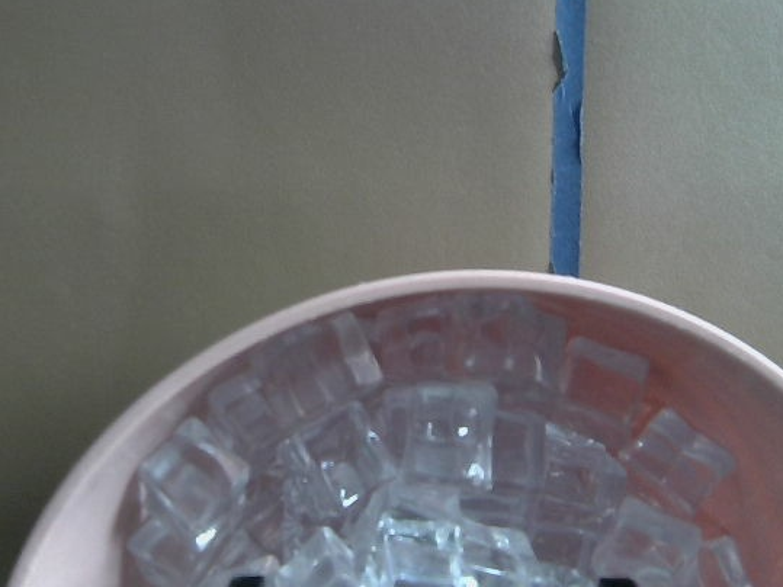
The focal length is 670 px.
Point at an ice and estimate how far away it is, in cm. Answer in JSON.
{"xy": [676, 467], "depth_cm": 18.4}
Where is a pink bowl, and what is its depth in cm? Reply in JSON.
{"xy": [775, 503], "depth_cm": 17.5}
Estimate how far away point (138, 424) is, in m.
0.132
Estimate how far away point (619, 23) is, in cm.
22.6
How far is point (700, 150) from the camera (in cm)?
23.0
